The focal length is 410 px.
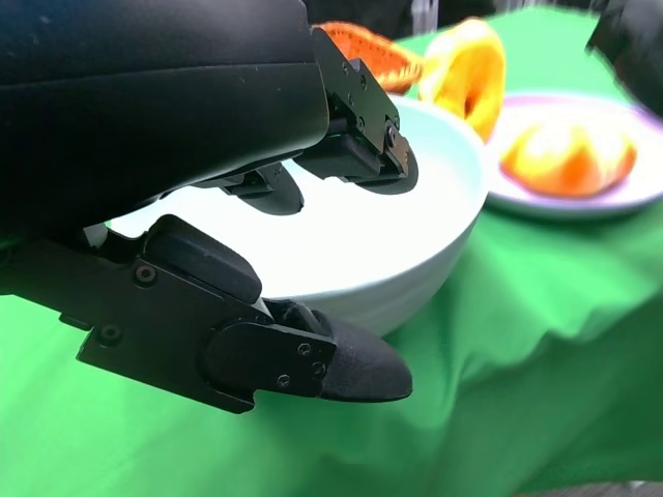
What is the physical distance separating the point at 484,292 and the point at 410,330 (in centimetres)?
5.8

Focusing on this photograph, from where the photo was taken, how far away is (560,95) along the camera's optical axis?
426 millimetres

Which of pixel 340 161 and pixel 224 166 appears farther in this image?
pixel 340 161

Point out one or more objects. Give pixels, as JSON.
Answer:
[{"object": "white bowl", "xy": [413, 238]}]

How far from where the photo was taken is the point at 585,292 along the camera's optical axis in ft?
0.844

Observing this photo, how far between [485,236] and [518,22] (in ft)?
1.705

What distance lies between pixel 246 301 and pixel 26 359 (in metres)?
0.264

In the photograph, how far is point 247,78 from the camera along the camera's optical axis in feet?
0.210

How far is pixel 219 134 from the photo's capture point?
62mm

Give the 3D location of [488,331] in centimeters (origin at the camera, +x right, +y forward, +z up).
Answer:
(9.0, 24.4, -4.9)

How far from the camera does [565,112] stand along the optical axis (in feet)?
1.357

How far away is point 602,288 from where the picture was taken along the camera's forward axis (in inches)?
10.16

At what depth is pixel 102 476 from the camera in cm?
20.5

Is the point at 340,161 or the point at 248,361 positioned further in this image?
the point at 340,161

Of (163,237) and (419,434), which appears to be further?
(419,434)

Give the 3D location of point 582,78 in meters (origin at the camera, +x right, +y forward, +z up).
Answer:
(0.291, 0.478, 0.204)

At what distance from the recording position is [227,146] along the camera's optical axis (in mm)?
64

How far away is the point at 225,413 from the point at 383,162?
17.1 centimetres
